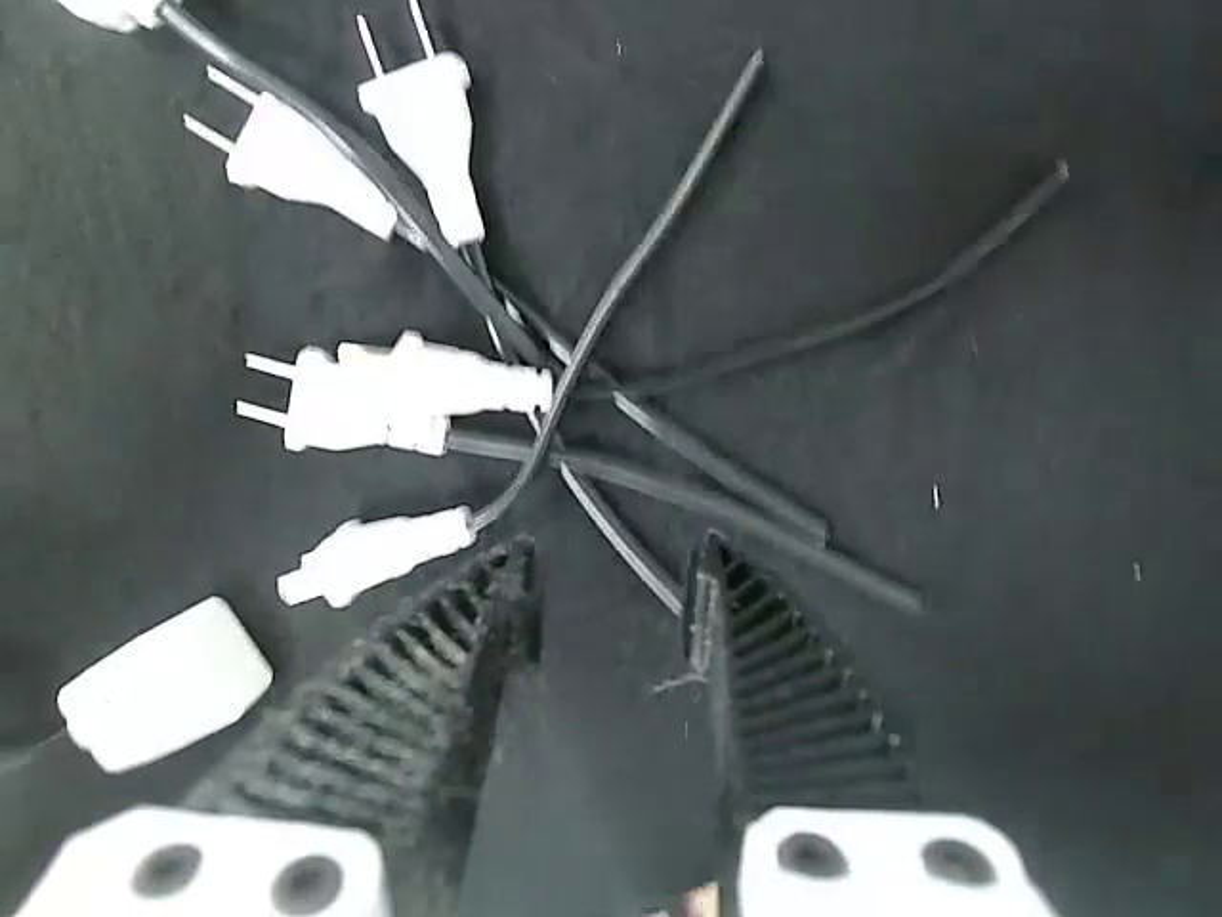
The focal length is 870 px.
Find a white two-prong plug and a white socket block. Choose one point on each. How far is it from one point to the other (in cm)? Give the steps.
White two-prong plug: at (375, 396), depth ≈ 21.0 cm
White socket block: at (180, 682), depth ≈ 22.4 cm
Gap across the image ≈ 9.0 cm
Depth gap = 22.4 - 21.0 = 1.4 cm
Distance = sqrt(gap across the image^2 + depth gap^2) = sqrt(9.0^2 + 1.4^2) = 9.1 cm
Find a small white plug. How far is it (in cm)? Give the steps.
Position in the image: (363, 554)
Edges: (358, 520), (388, 580)
Size in pixels = sqrt((388 - 358)^2 + (580 - 520)^2) = 67 px
Actual size ≈ 1.7 cm
Depth = focal length * actual size / size in pixels = 870 * 1.7 / 67 = 22.1 cm
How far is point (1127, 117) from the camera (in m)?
0.183
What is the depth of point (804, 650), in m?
0.105
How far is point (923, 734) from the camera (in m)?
0.223
